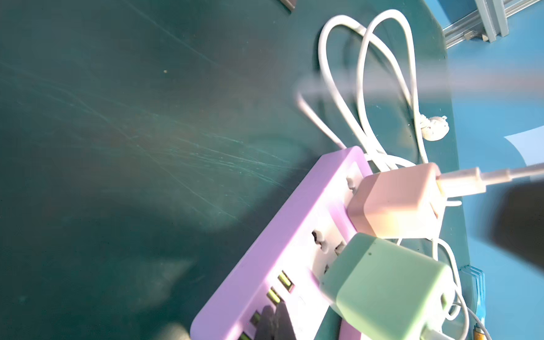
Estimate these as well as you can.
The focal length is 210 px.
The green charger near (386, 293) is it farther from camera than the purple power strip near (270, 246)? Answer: No.
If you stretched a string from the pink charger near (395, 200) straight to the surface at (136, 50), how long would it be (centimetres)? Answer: Roughly 15.2 centimetres in a straight line.
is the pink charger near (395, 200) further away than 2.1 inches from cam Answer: Yes.
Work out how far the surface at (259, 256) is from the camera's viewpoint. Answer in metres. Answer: The camera is 0.112 metres from the surface at (259, 256).
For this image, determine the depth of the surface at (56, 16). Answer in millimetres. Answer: The camera is 89 millimetres from the surface at (56, 16).
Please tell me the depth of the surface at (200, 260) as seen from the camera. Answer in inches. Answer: Roughly 4.2 inches from the viewpoint.
